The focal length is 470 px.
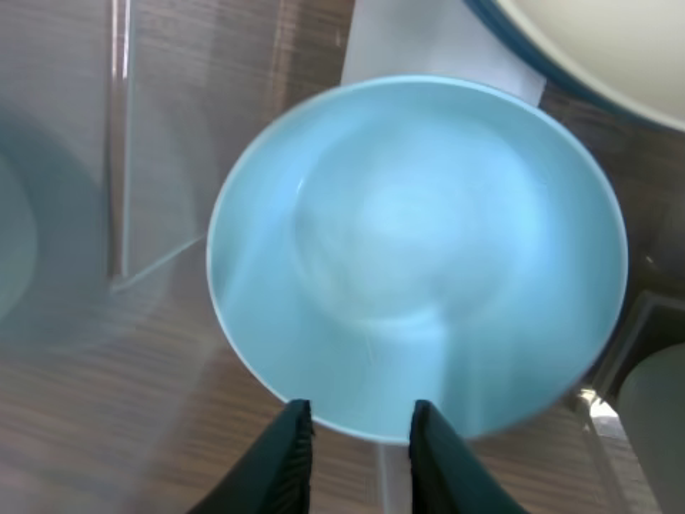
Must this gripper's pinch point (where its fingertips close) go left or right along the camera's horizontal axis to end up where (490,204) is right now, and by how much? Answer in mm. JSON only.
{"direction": "right", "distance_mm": 53}

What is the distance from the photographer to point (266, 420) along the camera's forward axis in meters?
0.235

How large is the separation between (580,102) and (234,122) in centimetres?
13.0

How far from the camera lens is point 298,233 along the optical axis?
183 millimetres

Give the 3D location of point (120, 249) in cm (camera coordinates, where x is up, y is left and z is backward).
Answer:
(0.3, 9.6, -20.5)

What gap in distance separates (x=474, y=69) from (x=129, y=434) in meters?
0.239

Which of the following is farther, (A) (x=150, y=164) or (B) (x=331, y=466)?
(B) (x=331, y=466)

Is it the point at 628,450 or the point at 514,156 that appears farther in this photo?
the point at 628,450

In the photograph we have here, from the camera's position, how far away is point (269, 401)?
23.0cm

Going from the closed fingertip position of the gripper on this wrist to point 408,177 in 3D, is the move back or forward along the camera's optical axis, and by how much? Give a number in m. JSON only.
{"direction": "forward", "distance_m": 0.079}

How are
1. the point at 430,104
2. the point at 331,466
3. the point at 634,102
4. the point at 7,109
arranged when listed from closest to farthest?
the point at 634,102, the point at 430,104, the point at 7,109, the point at 331,466

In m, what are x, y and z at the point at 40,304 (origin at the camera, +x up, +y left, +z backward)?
(-0.022, 0.139, -0.219)

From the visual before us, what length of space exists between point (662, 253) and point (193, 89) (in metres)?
0.200

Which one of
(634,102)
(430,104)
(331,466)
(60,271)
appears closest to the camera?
(634,102)

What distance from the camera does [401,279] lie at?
0.618ft

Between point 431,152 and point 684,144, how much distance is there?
98 mm

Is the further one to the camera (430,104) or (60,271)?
(60,271)

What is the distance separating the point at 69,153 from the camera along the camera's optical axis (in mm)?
191

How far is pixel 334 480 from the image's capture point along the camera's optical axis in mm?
246

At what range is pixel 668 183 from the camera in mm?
175

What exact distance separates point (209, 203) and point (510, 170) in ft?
0.393

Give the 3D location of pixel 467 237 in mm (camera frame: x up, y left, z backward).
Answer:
(8, -49, -181)

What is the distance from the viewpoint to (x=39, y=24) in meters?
0.173

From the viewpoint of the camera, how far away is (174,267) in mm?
206

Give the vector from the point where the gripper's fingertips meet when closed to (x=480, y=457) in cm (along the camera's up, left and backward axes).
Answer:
(-6.9, -6.7, -13.8)

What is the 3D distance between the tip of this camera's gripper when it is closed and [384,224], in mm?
99

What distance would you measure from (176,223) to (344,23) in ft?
0.342
